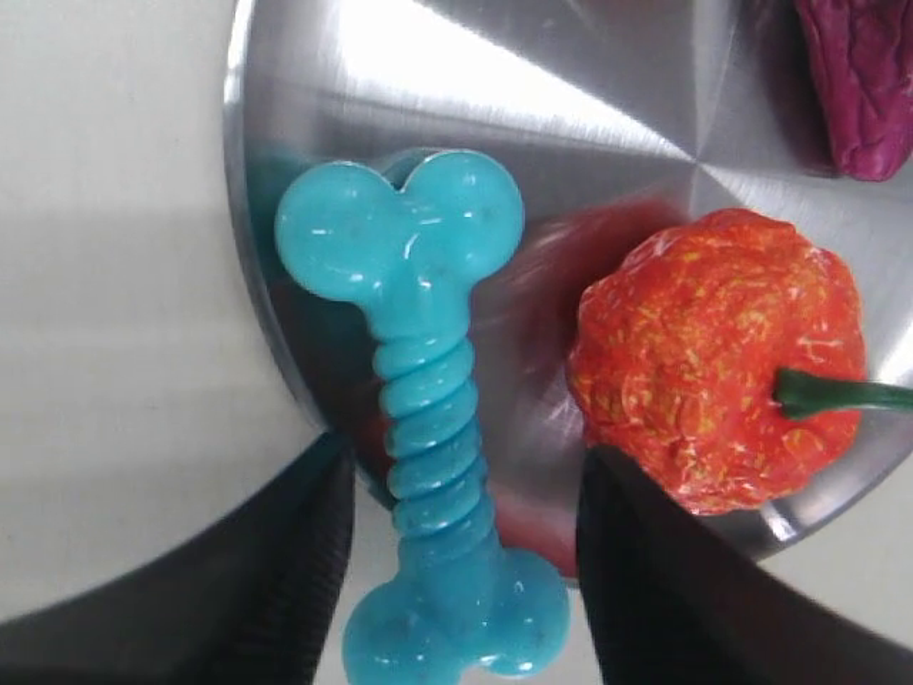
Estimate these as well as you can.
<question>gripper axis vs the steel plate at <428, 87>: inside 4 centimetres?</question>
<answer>Nope.</answer>
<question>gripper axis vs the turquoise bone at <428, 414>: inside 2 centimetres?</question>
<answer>Yep.</answer>
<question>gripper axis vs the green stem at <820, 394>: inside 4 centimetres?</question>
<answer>Nope.</answer>
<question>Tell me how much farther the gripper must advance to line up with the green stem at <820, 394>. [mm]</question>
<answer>47 millimetres more.</answer>
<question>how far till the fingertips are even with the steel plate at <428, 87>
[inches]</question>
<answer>3.4 inches from the fingertips.</answer>
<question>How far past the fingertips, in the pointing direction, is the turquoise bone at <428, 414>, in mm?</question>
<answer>Around 44 millimetres forward.</answer>
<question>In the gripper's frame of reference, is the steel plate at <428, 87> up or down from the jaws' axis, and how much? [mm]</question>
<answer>It's 65 millimetres up.</answer>
